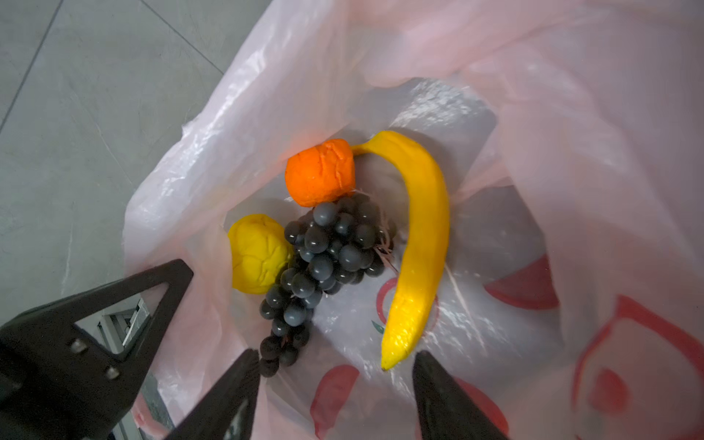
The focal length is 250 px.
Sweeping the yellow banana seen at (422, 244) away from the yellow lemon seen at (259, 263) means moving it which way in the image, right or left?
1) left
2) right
2) right
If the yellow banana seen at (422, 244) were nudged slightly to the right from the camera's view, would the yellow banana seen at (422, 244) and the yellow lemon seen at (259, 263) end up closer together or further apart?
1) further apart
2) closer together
1) further apart
